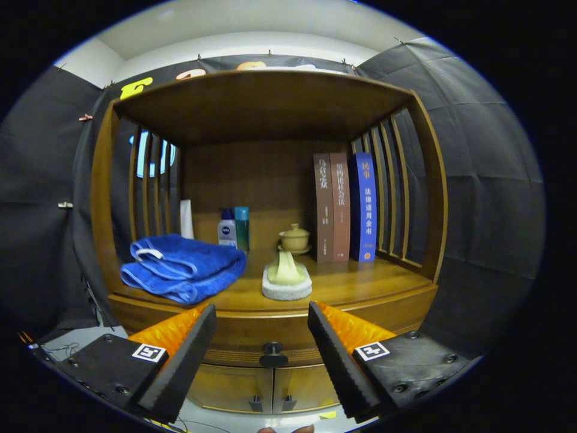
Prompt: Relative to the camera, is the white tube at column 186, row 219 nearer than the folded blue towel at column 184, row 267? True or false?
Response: false

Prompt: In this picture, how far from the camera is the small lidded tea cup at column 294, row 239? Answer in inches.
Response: 18.9 inches

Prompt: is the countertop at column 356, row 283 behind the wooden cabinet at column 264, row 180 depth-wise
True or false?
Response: false

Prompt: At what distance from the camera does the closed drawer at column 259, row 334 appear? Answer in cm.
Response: 21.6 centimeters

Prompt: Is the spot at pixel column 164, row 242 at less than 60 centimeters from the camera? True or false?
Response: true

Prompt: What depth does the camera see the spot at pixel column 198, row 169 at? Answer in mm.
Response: 533 millimeters

